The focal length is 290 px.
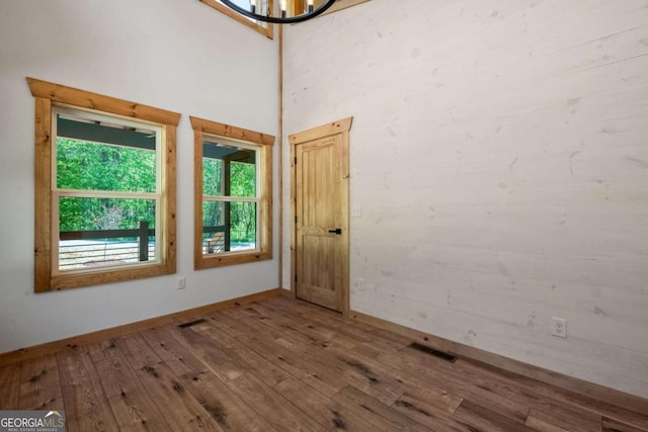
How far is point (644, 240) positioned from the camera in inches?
66.9

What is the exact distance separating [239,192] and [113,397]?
2462mm

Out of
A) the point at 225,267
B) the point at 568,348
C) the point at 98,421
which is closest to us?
the point at 98,421

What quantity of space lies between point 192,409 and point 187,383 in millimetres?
292

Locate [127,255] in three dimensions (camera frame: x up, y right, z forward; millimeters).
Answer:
(-400, -1994, 2908)

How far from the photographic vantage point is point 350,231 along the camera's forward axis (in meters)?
3.18

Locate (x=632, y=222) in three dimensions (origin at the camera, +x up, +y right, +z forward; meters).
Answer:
(-0.04, 1.86, 1.73)

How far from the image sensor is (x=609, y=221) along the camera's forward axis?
1.80 metres

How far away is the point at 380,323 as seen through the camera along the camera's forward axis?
2932 millimetres

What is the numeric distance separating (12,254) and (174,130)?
1696 millimetres

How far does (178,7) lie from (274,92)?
1.37 metres

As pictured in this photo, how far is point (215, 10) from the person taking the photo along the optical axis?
337 cm

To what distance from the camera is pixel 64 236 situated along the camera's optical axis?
2.55m

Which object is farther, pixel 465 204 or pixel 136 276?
pixel 136 276

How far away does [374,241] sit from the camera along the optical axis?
298cm

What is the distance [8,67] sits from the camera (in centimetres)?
223

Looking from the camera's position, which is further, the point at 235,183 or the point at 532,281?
the point at 235,183

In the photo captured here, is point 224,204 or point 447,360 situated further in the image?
point 224,204

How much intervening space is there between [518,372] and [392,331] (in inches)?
41.1

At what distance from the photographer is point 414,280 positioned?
2.68 m

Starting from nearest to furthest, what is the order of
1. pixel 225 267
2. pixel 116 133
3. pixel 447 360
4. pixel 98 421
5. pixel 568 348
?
pixel 98 421, pixel 568 348, pixel 447 360, pixel 116 133, pixel 225 267

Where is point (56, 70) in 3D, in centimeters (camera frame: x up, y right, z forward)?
(123, -225, 242)

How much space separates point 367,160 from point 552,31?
168cm
